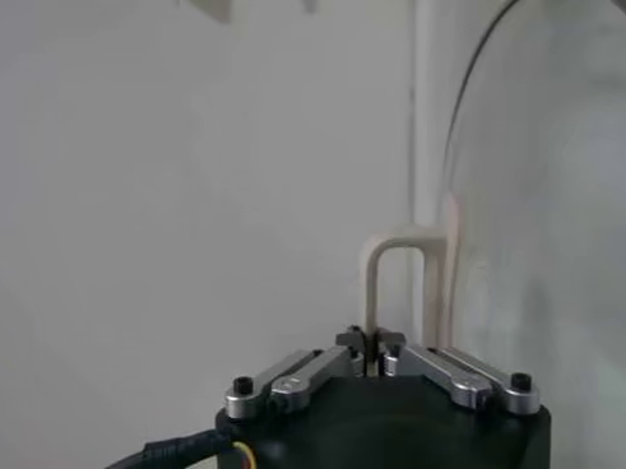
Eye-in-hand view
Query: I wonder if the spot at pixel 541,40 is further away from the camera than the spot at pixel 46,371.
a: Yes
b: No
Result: b
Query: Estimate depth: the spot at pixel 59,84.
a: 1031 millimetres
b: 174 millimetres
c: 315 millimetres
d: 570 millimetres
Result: d
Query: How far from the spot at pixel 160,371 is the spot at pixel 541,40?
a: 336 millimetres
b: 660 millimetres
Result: b
